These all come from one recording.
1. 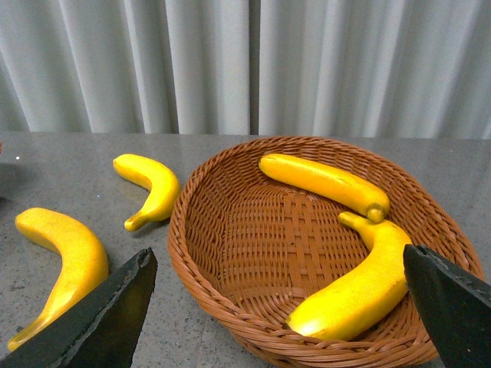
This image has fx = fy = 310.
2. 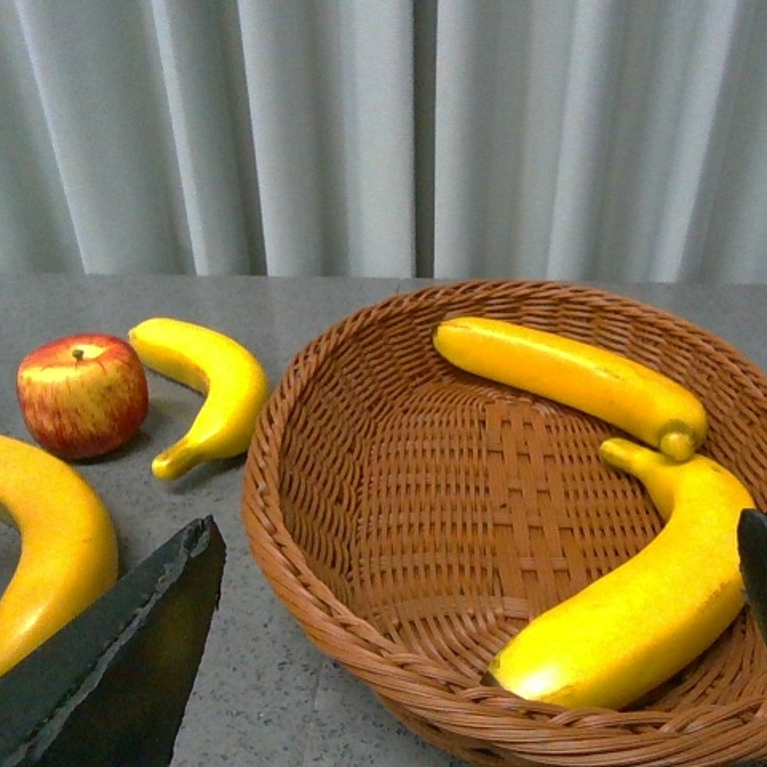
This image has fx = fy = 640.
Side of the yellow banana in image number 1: right.
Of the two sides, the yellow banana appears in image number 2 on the left.
